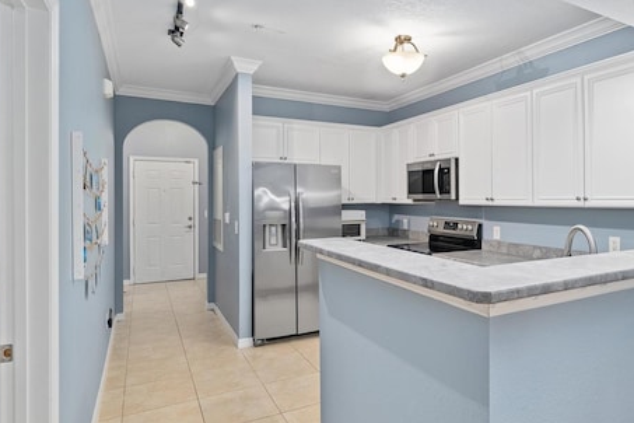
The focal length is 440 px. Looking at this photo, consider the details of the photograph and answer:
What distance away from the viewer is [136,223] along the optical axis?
7455 mm

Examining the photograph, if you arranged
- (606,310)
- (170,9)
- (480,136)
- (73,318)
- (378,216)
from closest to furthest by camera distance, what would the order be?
(606,310) → (73,318) → (170,9) → (480,136) → (378,216)

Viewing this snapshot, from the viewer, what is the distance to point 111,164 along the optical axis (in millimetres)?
4441

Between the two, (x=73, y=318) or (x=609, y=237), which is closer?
(x=73, y=318)

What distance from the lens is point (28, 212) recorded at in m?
1.49

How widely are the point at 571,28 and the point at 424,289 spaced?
2728mm

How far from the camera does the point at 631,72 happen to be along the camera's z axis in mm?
2384

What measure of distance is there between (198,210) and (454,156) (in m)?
5.11

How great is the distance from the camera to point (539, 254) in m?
3.41

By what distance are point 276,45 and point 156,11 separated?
93 centimetres

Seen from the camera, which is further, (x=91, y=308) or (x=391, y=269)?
(x=91, y=308)

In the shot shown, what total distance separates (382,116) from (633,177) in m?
3.47

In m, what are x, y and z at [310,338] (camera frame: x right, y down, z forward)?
(-0.05, 1.28, 4.51)

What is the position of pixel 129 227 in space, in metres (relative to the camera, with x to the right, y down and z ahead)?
(-2.94, 0.24, 7.38)

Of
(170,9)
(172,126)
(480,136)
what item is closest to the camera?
(170,9)

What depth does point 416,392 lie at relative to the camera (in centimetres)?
145

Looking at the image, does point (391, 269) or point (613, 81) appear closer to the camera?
point (391, 269)

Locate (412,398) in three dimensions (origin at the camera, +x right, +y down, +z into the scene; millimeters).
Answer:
(326, 629, 1469)

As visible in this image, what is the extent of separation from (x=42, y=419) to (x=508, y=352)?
148 centimetres

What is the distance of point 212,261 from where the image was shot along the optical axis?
5.72 m

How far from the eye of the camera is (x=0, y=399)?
151 centimetres

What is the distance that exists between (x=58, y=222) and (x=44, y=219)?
10 cm

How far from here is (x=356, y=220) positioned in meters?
5.01
